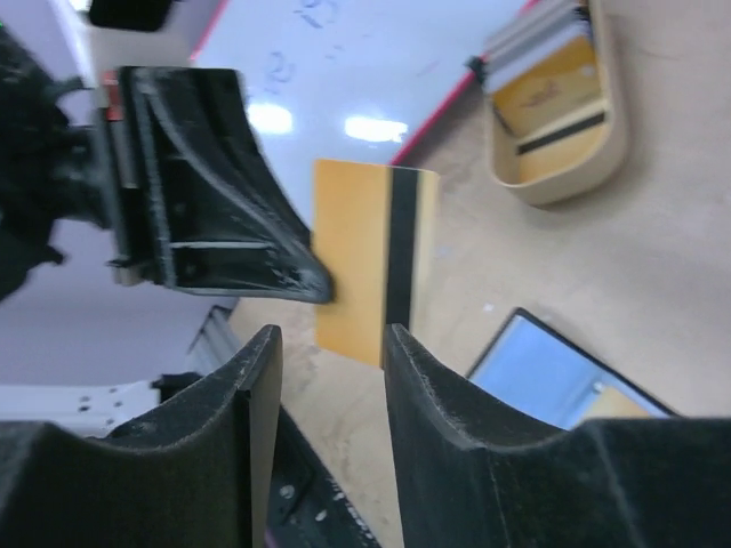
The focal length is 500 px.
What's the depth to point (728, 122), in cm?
approx. 35.1 centimeters

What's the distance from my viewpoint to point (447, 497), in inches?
approx. 2.5 inches

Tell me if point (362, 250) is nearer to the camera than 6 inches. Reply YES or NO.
NO

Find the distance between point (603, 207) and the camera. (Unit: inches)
approx. 15.5 inches

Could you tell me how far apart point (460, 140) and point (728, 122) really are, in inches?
approx. 9.3 inches

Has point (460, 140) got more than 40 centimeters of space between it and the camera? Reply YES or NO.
YES

